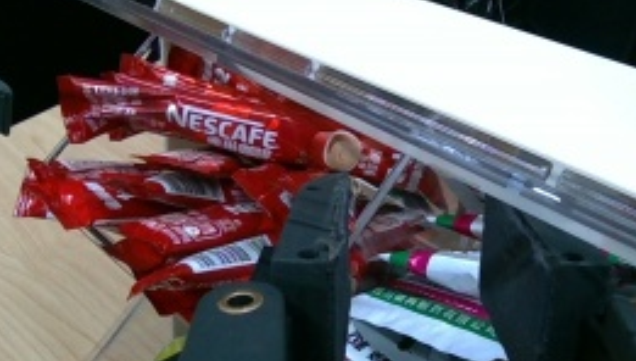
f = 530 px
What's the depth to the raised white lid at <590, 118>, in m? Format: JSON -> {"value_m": 0.150}
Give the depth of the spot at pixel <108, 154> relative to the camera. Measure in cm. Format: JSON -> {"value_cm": 56.2}
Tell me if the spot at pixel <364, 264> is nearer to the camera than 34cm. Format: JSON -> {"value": true}
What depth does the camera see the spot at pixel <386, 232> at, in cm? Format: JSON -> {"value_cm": 17.8}
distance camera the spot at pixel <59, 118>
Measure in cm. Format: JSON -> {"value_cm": 61.9}
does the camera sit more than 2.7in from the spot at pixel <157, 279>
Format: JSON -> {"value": true}
